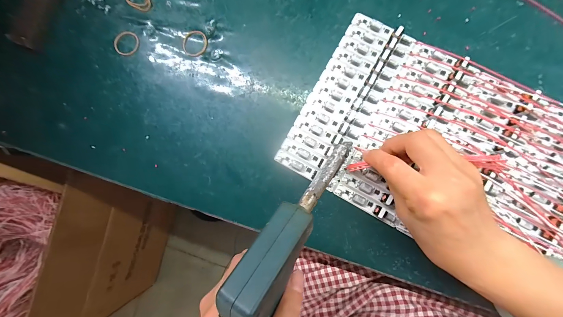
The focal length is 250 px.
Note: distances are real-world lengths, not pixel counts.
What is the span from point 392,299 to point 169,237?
36.17 inches

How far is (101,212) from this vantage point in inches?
24.95

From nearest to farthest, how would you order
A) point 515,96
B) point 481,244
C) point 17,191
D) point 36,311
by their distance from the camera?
point 481,244
point 515,96
point 36,311
point 17,191

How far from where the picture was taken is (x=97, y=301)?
77.5 cm

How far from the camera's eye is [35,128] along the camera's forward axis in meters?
0.36

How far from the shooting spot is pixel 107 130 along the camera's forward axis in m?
0.31

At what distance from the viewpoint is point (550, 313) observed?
184 mm

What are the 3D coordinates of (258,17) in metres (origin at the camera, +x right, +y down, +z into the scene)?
(-0.028, -0.169, 0.297)

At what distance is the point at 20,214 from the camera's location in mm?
646

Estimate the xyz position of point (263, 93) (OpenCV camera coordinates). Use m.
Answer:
(-0.020, -0.076, 0.289)

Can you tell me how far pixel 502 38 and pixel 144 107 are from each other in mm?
416

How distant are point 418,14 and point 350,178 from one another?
0.659 feet

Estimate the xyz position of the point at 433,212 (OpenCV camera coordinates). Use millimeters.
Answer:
(110, 39, 179)

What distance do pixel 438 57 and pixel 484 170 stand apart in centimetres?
12.9

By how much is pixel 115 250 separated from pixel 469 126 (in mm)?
904

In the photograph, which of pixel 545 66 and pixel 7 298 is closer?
pixel 545 66

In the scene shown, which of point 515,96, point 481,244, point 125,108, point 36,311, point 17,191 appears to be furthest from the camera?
point 17,191

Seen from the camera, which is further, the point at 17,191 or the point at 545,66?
the point at 17,191

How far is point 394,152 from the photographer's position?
0.755 ft

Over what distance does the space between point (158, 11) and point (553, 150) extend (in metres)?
0.47

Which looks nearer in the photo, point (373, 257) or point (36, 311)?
point (373, 257)

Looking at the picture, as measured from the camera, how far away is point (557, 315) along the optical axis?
183mm

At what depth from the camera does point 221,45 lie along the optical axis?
0.30 meters
